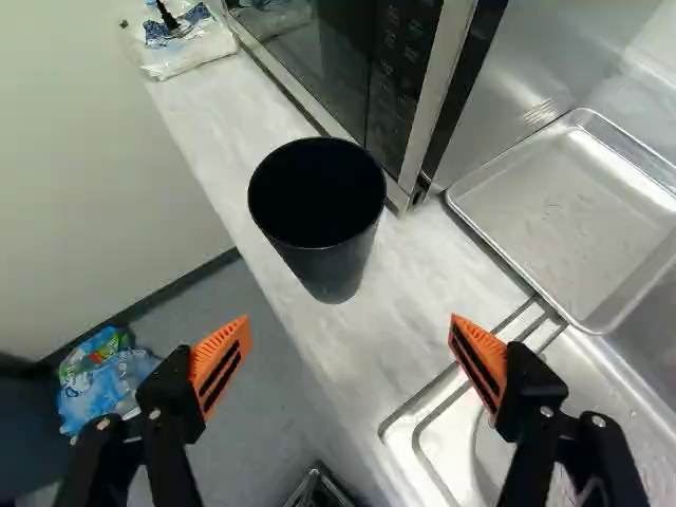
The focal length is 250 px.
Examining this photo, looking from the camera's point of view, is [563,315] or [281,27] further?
[281,27]

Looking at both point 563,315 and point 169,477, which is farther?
point 563,315

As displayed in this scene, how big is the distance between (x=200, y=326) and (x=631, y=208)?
1.345 meters

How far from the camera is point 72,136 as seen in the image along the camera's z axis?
56.9 centimetres

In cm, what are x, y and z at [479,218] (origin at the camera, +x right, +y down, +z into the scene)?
(17.3, -6.3, 33.4)

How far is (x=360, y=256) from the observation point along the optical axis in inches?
7.33

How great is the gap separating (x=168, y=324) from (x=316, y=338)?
1136mm

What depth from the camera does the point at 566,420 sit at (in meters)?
0.104

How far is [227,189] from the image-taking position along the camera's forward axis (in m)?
0.380

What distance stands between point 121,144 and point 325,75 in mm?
664

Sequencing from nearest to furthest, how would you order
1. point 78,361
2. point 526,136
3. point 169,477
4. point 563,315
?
point 169,477, point 563,315, point 526,136, point 78,361

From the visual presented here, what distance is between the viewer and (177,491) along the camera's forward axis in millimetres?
79

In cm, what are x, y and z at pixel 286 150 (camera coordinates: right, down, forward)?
(-4.3, -8.0, 17.5)

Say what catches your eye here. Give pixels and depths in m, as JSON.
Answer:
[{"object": "shallow metal tray", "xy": [577, 210], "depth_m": 0.344}, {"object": "cup", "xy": [327, 260], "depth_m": 0.164}]

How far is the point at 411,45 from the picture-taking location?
17.6cm

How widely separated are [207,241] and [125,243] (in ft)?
0.923

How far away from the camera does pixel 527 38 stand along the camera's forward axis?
0.174 meters

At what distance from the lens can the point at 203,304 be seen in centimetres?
114.7
